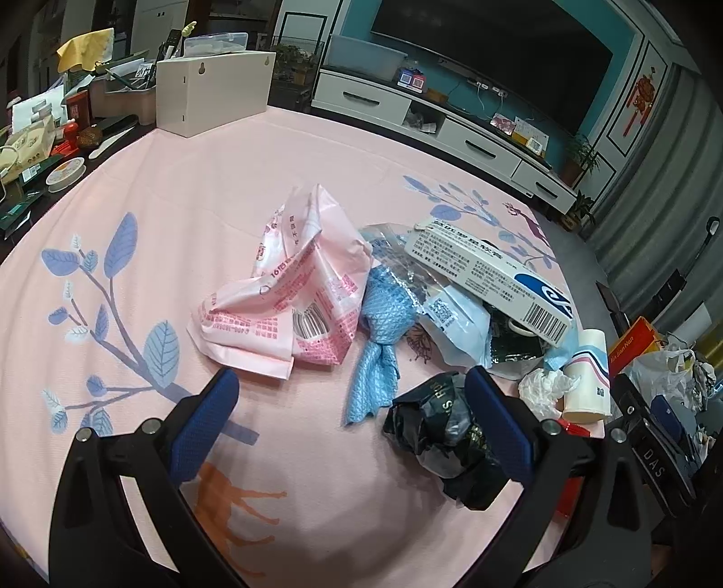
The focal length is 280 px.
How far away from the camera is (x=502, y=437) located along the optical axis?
72 millimetres

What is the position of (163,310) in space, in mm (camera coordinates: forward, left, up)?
(154, 124, -12)

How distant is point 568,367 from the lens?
19.6 cm

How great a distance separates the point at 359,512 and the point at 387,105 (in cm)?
189.1

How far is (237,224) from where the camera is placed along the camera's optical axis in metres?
0.220

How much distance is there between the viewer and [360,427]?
0.147 m

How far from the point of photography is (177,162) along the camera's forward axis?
0.845ft

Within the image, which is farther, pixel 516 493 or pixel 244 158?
pixel 244 158

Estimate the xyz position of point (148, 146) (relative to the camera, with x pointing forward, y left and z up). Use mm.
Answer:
(268, 281, 201)

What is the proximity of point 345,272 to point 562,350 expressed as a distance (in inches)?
7.12

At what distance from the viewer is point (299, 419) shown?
0.141 metres

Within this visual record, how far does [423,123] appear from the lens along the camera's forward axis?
1546 mm

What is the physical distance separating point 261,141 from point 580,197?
8.590 ft

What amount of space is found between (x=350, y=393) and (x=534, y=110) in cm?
234.8

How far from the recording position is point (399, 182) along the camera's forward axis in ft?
1.139

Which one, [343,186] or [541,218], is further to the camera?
[541,218]

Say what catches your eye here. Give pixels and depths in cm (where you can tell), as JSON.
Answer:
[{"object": "pink tablecloth", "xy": [190, 190], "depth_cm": 23.2}, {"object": "white box", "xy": [213, 91], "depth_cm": 28.3}, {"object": "crumpled black wrapper", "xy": [443, 434], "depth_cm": 10.7}, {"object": "paper cup", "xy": [588, 376]}, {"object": "crumpled pink bag", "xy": [294, 299], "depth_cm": 14.9}, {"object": "blue cloth", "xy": [380, 335], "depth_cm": 16.6}]

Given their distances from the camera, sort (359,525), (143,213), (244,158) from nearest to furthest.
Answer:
(359,525) → (143,213) → (244,158)
